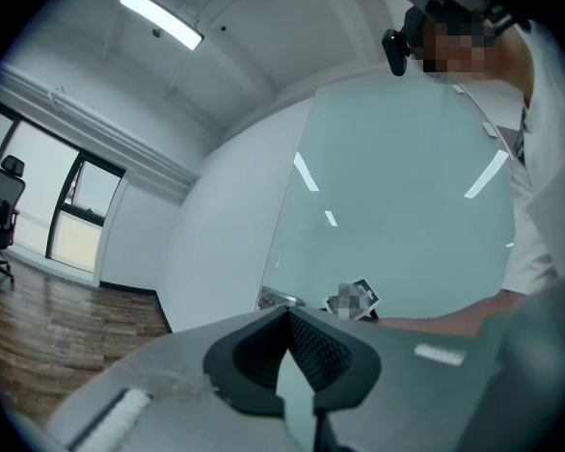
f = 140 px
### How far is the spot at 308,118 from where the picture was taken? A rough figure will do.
I'd say 72 centimeters.

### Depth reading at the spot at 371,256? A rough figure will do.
About 35 centimeters.

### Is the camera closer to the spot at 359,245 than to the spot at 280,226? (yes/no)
yes

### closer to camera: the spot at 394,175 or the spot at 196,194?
The spot at 394,175 is closest.

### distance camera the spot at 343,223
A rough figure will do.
Maybe 43 centimeters.

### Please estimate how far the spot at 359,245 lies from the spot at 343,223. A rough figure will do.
Roughly 8 centimeters.

